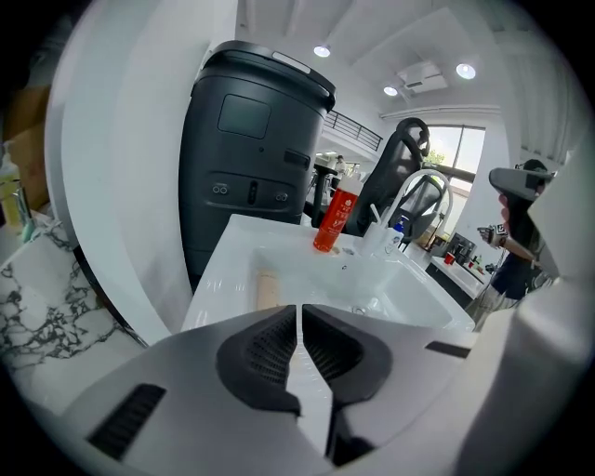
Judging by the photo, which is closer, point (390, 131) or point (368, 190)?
point (368, 190)

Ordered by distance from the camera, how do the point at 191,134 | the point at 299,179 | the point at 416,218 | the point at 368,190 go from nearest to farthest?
1. the point at 191,134
2. the point at 299,179
3. the point at 368,190
4. the point at 416,218

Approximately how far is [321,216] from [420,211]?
3.509 feet

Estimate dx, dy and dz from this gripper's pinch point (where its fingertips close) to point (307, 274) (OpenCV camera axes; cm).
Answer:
(1.4, 5.2, 28.1)

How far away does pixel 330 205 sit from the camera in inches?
14.16

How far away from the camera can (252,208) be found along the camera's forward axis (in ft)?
1.71

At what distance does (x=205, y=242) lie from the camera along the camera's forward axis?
493 millimetres

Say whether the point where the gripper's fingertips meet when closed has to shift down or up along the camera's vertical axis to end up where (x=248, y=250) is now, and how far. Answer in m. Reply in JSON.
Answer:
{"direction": "up", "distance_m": 0.026}

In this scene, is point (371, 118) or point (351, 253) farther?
point (371, 118)

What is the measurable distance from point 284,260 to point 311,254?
76 mm

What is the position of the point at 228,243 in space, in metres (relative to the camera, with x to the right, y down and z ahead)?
(-0.149, 0.011, 0.276)

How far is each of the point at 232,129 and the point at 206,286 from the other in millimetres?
453

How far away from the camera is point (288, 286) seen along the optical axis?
360 mm

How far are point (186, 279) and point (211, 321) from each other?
0.46 m

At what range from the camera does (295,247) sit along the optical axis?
1.227 feet

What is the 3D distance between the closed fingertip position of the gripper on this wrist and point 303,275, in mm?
284

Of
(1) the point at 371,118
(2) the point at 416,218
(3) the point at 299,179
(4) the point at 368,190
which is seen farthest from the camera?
(1) the point at 371,118

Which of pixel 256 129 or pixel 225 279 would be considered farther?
pixel 256 129

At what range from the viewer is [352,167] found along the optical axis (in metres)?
5.28

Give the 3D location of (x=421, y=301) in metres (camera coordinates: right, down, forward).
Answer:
(0.423, 0.222, 0.371)

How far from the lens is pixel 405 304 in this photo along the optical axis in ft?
1.34

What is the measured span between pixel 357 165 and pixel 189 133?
20.974ft

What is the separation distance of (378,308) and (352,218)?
0.47 metres

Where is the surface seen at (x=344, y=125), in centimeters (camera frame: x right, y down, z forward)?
(184.7, -461.7, 473.4)

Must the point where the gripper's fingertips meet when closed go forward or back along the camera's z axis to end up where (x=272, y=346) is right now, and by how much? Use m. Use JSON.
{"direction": "back", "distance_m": 0.034}

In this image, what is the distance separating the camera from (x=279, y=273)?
0.36 metres

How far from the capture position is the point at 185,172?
0.35 m
